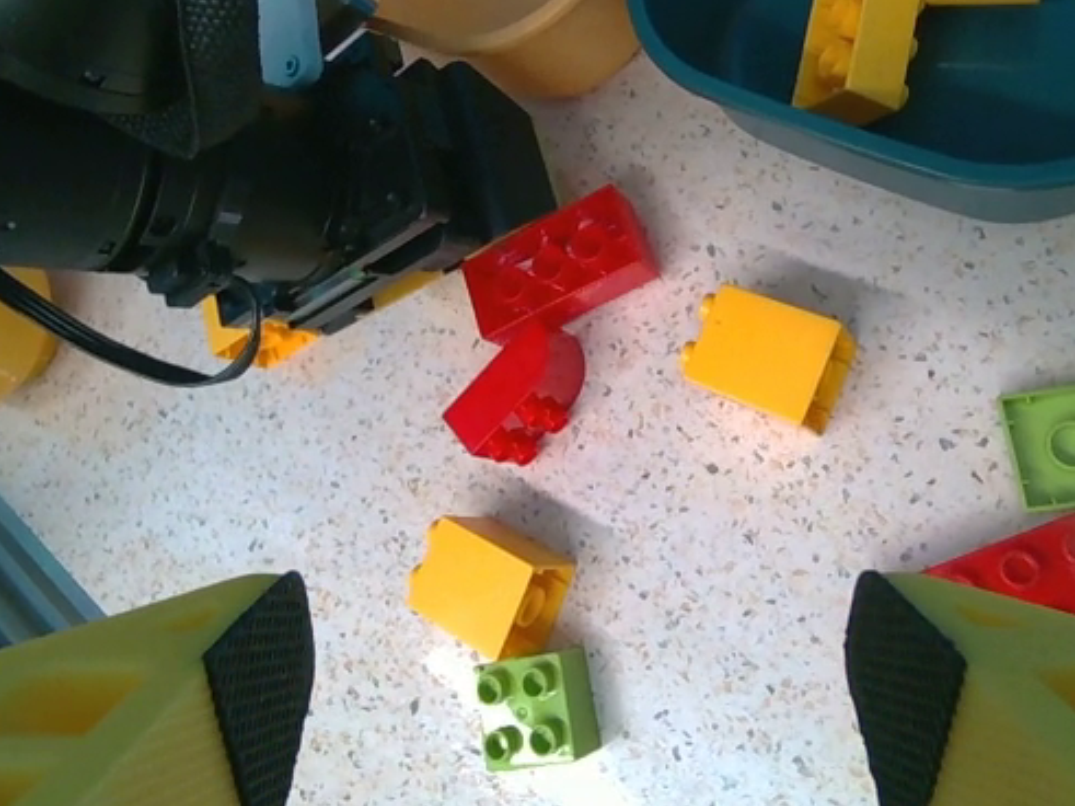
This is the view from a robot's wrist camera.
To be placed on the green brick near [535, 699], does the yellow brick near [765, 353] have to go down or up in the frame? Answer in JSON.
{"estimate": "down"}
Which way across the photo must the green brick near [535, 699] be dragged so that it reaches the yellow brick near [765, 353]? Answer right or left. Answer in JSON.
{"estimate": "right"}
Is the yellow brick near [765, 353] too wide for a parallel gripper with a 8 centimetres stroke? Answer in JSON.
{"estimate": false}
